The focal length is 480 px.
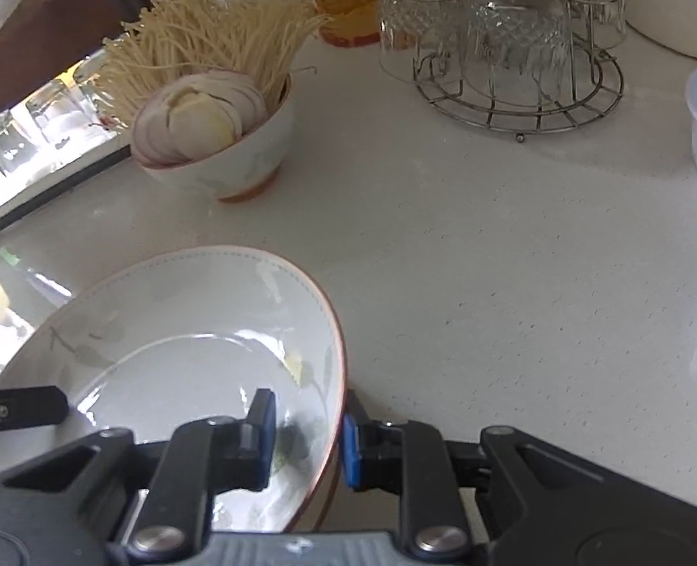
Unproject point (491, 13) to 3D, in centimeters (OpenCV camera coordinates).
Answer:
(8.9, -16.0, 24.7)

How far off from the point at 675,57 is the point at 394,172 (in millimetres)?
296

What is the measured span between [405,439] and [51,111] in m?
0.500

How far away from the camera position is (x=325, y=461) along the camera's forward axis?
121 millimetres

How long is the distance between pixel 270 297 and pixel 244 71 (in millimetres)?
179

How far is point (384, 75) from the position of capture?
0.390m

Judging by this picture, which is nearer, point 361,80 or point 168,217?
point 168,217

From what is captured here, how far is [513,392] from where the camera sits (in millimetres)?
213

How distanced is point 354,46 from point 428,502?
1.491 feet

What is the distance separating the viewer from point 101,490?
64 mm

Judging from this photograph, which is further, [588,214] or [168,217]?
[168,217]

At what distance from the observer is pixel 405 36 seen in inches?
11.46

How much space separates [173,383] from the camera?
0.188 metres

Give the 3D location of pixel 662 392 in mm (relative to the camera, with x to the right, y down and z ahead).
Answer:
(152, 52, 191)

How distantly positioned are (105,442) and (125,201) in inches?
13.71

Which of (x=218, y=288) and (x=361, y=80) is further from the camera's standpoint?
(x=361, y=80)

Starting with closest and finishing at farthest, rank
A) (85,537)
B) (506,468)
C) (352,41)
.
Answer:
(85,537)
(506,468)
(352,41)

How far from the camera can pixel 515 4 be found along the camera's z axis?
23.9cm

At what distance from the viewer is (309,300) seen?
164 mm

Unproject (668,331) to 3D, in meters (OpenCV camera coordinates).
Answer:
(0.165, 0.024, 0.206)

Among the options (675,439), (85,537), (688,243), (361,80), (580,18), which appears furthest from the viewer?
(361,80)

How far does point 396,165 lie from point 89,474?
286mm

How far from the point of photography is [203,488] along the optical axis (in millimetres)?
67
